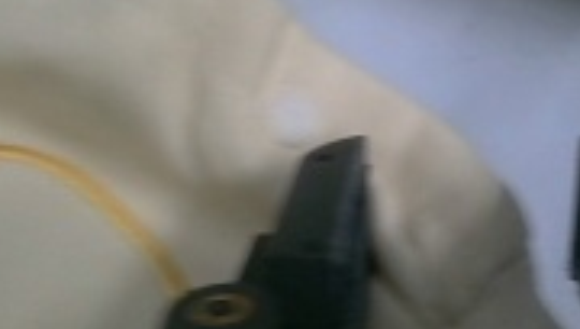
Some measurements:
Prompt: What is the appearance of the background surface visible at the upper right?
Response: A plain, pale bluish surface

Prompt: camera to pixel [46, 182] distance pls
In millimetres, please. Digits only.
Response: 120

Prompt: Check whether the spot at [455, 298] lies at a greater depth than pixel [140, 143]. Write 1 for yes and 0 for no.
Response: 0

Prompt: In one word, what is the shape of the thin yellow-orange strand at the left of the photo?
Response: Curved

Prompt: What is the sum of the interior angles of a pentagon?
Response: 540 degrees

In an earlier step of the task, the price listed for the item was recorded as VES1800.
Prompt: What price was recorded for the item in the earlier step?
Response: The recorded price was VES1800.

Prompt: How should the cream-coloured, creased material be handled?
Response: It should be grasped gently and moved slowly to avoid snagging or pulling it.

